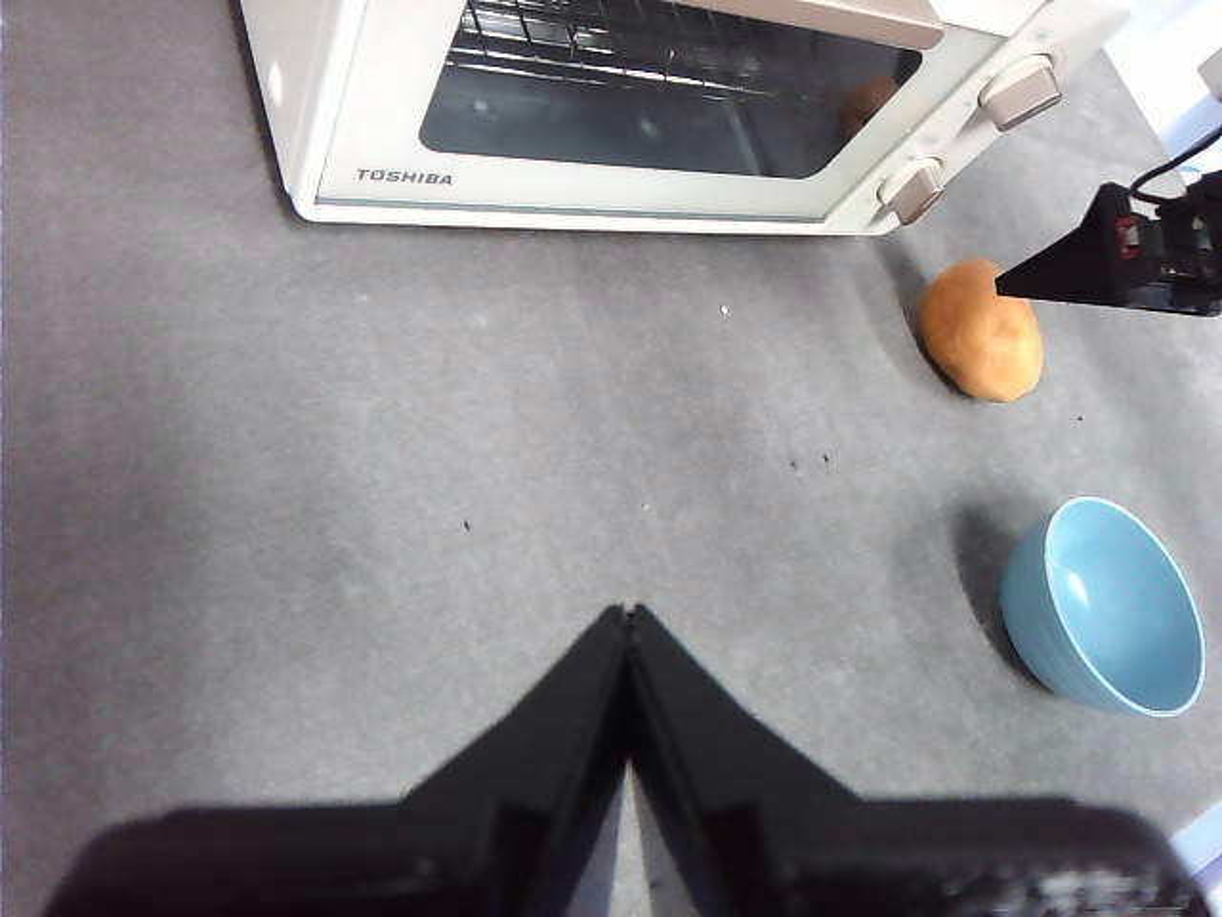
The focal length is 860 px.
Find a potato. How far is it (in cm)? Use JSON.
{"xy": [984, 331], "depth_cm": 52.8}
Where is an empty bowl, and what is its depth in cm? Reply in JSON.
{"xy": [1108, 602], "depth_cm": 51.3}
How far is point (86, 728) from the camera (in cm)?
28.2
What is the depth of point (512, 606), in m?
0.364
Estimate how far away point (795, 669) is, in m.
0.417
